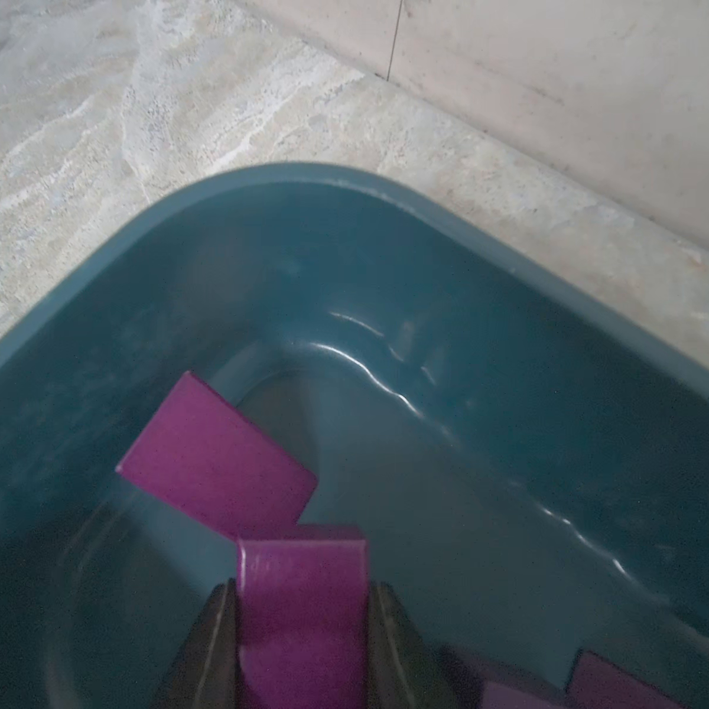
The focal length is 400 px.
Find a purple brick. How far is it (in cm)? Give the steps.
Pixel: (301, 569)
Edges: (238, 617), (366, 617)
Size in pixels = 366 − 238 = 128 px
Actual size ≈ 2.6 cm
Distance from the camera = focal length × actual size ÷ size in pixels = 400 × 2.6 ÷ 128 = 8.1 cm
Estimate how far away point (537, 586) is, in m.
0.124
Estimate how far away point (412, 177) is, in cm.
17.8
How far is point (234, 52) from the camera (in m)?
0.209
